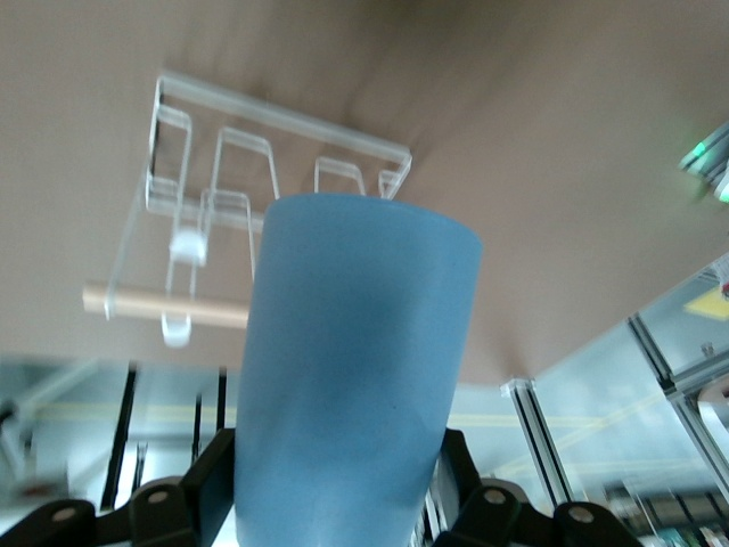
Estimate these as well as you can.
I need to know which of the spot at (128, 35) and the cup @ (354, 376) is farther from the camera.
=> spot at (128, 35)
